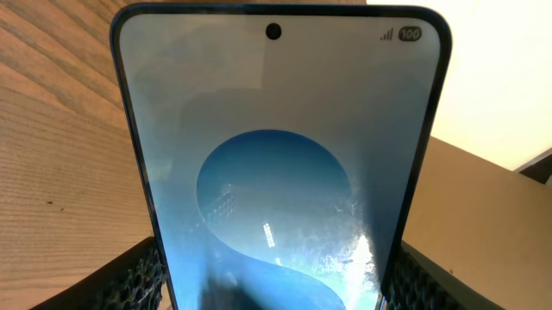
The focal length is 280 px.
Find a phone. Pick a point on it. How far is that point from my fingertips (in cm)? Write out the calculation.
Where the fingertips would meet: at (275, 254), depth ≈ 9.5 cm
Phone: at (280, 94), depth ≈ 6.5 cm
Forward = object depth - fingertip depth = 6.5 - 9.5 = -3.0 cm
Right of the fingertips ≈ 0.2 cm
Down from the fingertips ≈ -4.8 cm
Total distance = √(forward² + right² + down²) = √((-3.0)² + 0.2² + (-4.8)²) = 5.7 cm
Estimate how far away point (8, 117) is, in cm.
18.4
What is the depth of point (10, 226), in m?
0.219
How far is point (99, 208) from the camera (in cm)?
27.2
